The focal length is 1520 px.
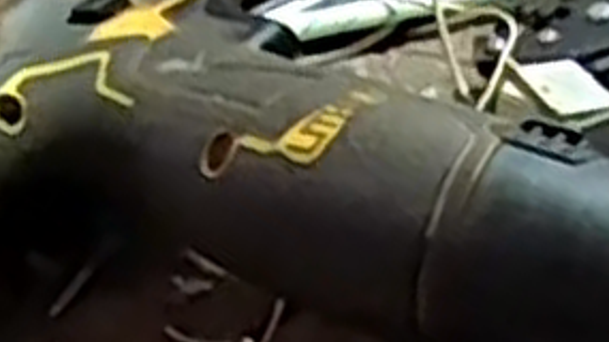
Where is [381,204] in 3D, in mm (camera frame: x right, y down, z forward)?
(14, 6, 285)

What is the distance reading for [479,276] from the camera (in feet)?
0.92

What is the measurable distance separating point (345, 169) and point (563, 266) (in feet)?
0.15

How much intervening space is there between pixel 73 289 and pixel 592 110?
132 millimetres

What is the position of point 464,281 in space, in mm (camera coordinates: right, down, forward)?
(30, 20, 283)

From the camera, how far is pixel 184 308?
354mm

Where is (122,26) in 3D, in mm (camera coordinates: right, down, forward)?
(-41, -33, 349)

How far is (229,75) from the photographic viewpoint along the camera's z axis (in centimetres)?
32.3

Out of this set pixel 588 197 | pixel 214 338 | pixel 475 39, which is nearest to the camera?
pixel 588 197

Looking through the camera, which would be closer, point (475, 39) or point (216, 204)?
point (216, 204)

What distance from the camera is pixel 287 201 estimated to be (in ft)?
0.98

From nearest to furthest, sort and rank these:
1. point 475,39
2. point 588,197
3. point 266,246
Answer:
point 588,197, point 266,246, point 475,39

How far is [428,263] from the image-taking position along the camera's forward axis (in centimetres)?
28.3

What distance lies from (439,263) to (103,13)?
0.364ft

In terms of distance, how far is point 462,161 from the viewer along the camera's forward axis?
283 millimetres

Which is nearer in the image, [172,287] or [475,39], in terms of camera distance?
[172,287]

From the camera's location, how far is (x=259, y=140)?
0.30m

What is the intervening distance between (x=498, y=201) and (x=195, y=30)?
0.348 feet

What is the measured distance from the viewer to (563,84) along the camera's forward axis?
376 millimetres

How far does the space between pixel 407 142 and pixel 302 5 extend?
0.17 metres

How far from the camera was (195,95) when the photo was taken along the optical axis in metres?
0.32

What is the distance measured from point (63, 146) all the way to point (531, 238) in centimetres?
10.8

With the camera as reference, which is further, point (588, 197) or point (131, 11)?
point (131, 11)
